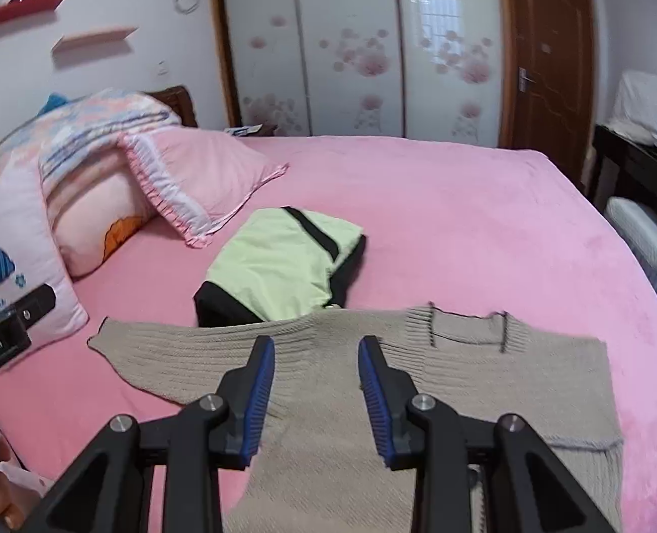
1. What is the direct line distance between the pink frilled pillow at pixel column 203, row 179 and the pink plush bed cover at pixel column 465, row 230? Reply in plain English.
0.722 metres
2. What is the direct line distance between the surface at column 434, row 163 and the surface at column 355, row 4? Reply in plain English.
That's roughly 1.406 metres.
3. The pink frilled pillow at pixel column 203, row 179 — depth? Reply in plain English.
It's roughly 0.815 metres from the lens.
